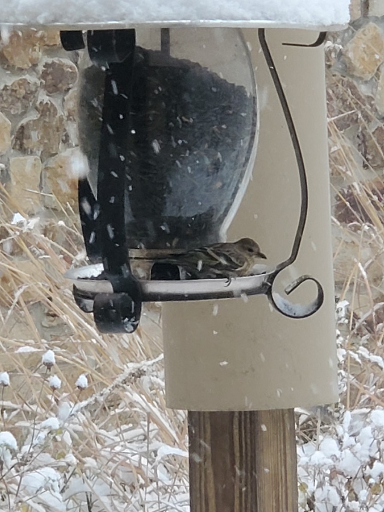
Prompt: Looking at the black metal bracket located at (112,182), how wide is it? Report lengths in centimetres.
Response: I'd put it at 3.9 centimetres.

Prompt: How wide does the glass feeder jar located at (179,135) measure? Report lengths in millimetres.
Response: 171 millimetres or so.

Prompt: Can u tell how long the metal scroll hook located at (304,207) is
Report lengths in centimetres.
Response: 28.9 centimetres or so.

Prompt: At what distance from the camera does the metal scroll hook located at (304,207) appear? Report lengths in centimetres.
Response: I'd say 131.6 centimetres.

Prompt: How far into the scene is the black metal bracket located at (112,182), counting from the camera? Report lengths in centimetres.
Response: Approximately 120.2 centimetres.

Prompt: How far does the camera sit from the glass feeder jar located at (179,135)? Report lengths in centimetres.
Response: 126.4 centimetres or so.

